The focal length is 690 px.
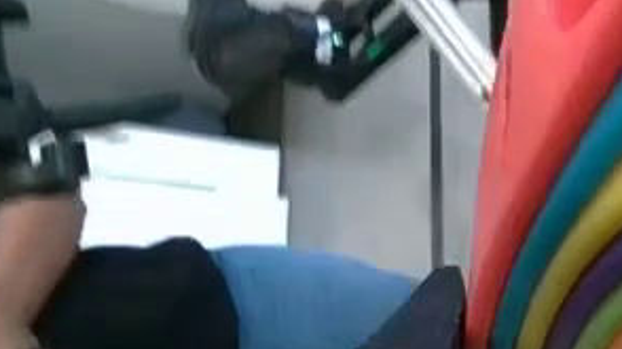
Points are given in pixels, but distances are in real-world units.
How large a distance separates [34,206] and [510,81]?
52.3cm

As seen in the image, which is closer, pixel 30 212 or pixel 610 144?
pixel 610 144

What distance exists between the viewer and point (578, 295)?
7.5cm

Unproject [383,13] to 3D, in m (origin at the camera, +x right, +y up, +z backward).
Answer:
(0.066, 0.141, -0.603)

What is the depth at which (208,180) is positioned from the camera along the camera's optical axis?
3543 mm

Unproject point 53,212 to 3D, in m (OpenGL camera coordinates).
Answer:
(-0.186, -0.029, -0.560)

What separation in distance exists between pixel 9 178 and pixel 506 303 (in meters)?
0.510

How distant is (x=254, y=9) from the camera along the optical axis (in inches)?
24.22

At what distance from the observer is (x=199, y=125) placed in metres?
4.147

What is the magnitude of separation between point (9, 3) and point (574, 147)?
59.4 centimetres

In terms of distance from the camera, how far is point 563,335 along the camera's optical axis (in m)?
0.079

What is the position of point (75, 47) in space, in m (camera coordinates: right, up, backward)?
(-1.059, 0.587, -3.463)

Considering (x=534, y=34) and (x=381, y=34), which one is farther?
(x=381, y=34)

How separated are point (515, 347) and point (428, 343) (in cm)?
1.6

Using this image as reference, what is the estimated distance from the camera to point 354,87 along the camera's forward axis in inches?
25.76

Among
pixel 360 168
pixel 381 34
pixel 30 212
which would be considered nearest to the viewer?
pixel 30 212

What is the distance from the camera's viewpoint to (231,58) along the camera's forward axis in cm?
60.4

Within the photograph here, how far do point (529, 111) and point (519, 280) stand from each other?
2.1 cm

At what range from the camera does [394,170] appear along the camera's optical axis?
7.818ft

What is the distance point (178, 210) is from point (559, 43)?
340.9 centimetres

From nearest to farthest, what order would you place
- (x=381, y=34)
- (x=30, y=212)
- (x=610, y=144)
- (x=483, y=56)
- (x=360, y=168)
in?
(x=610, y=144) < (x=483, y=56) < (x=30, y=212) < (x=381, y=34) < (x=360, y=168)

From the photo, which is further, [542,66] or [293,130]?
[293,130]

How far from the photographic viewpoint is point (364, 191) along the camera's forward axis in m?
2.602
